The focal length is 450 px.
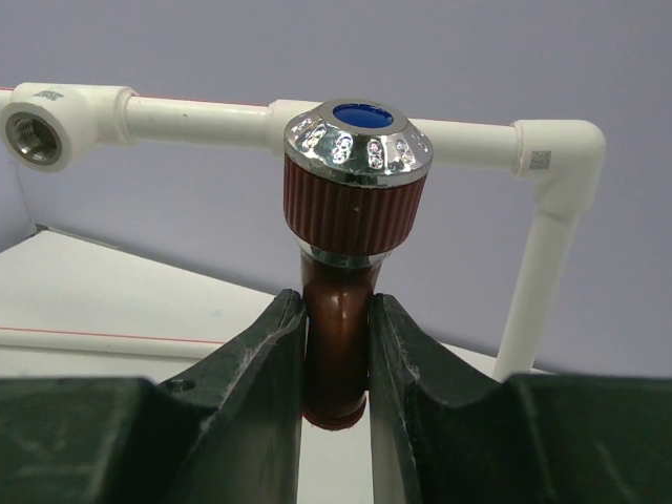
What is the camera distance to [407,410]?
0.07 metres

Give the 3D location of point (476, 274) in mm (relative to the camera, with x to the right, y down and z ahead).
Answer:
(183, 29, 587)

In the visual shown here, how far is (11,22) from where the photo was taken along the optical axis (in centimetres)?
66.6

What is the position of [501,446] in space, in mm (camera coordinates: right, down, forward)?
(15, 17, 40)

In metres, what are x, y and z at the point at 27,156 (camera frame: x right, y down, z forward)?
(-0.162, -0.050, 0.239)

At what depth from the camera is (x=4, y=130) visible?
231 mm

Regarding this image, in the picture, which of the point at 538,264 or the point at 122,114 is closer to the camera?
the point at 122,114

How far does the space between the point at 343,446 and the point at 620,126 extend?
17.78 inches

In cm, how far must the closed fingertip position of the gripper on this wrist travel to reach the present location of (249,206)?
54.3

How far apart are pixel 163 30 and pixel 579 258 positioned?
0.59 metres

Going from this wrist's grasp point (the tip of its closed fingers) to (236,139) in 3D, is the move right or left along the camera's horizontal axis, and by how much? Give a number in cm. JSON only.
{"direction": "left", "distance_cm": 5.7}

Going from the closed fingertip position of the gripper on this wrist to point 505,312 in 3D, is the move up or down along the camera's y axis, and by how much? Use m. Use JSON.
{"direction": "down", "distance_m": 0.063}

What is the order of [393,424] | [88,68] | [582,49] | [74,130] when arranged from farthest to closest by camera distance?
1. [88,68]
2. [582,49]
3. [74,130]
4. [393,424]

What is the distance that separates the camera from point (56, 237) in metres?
0.86

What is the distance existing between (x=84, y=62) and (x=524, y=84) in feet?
1.96

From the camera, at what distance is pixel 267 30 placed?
53.2cm

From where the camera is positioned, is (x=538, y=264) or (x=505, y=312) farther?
(x=505, y=312)

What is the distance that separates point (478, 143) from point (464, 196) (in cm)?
29.5

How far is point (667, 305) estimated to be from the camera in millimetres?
516

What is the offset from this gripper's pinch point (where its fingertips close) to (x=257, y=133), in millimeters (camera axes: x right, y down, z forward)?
(-45, -84, 107)

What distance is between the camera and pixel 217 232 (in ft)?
2.36

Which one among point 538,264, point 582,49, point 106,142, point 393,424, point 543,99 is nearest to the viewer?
point 393,424

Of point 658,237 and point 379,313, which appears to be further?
point 658,237

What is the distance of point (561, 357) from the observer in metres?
0.60

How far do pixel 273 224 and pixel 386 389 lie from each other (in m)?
0.59

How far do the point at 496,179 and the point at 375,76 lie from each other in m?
0.18

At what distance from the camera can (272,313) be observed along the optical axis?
12.2 cm
